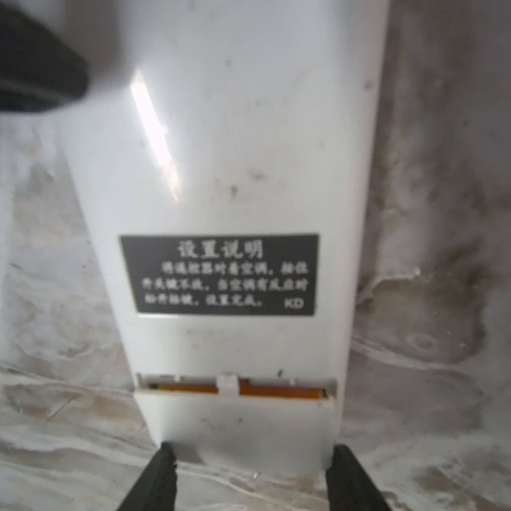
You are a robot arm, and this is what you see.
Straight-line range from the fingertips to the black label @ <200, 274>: 6 centimetres.
